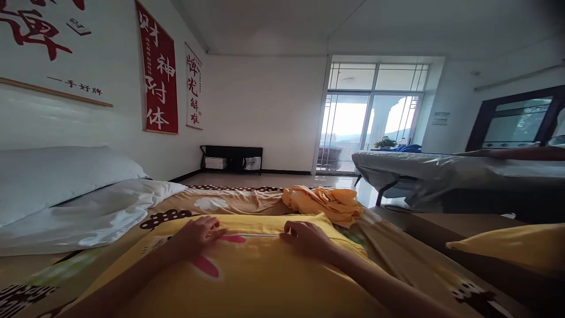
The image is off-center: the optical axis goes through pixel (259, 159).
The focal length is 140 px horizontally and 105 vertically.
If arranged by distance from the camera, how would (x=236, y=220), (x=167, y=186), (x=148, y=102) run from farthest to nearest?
(x=148, y=102)
(x=167, y=186)
(x=236, y=220)

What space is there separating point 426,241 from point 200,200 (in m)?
1.14

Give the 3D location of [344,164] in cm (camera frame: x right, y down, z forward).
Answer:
(217.7, 18.7, 351.8)

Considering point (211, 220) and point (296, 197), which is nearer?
point (211, 220)

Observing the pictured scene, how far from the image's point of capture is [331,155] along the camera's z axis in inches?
125.99

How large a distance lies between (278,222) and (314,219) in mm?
151

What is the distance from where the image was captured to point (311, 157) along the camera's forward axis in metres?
2.77

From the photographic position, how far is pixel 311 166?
2.86 metres

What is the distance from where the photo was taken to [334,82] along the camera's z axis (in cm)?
260.8

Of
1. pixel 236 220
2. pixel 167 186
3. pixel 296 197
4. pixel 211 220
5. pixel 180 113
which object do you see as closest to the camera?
pixel 211 220

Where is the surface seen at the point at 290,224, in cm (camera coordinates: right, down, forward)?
(7.5, 21.2, 33.4)

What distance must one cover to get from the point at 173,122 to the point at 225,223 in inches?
77.29

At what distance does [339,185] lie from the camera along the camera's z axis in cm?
323.9

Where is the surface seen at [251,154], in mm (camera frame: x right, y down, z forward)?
(-165, -94, 2645)

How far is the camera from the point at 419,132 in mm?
3110

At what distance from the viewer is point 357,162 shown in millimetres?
1642

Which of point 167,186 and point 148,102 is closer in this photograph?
point 167,186

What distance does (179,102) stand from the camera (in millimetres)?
1887

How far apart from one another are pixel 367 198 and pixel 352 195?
8.23 metres

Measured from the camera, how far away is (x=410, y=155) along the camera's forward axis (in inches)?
41.07

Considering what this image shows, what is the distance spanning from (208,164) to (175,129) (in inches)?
41.80

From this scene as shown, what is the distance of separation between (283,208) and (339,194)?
0.32 meters
